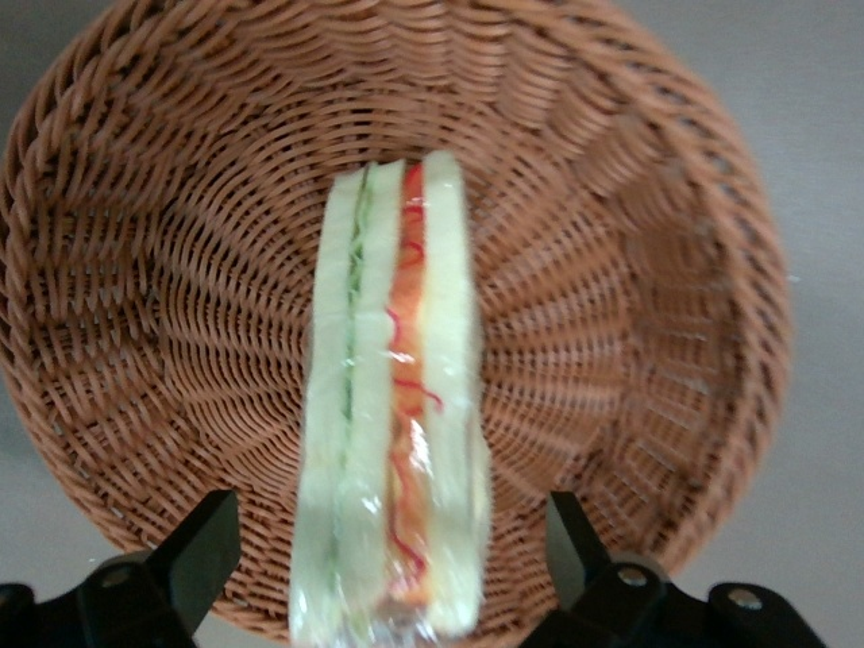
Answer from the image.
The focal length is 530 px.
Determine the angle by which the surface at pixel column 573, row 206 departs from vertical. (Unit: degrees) around 80 degrees
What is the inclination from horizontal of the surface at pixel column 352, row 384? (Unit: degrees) around 46 degrees
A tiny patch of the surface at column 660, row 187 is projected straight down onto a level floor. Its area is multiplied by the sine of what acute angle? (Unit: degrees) around 29 degrees
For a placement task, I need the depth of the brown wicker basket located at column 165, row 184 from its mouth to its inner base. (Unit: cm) around 4.3 cm
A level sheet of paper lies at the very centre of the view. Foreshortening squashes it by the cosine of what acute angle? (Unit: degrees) around 22 degrees
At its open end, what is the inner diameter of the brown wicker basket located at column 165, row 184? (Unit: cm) around 27.7 cm
